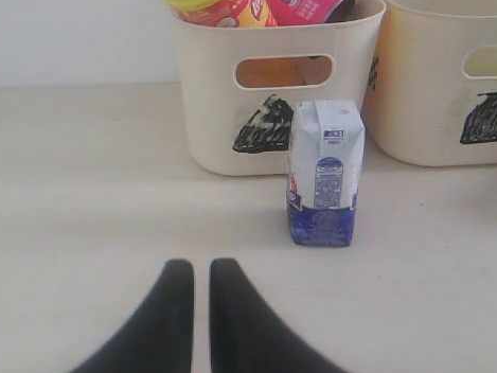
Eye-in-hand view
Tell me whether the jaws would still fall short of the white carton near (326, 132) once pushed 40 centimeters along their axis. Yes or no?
No
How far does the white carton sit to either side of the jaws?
8.0 centimeters to the right, approximately.
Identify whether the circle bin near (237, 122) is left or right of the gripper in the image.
Right.
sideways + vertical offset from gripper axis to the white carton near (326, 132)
It's 8.0 centimeters to the right and 2.3 centimeters down in the gripper's frame.
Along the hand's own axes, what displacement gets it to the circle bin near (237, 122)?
In the gripper frame, the offset from the fingertips to the circle bin near (237, 122) is 2.8 centimeters to the right, 4.2 centimeters down and 33.3 centimeters forward.
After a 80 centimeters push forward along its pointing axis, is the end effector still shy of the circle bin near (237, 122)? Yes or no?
No
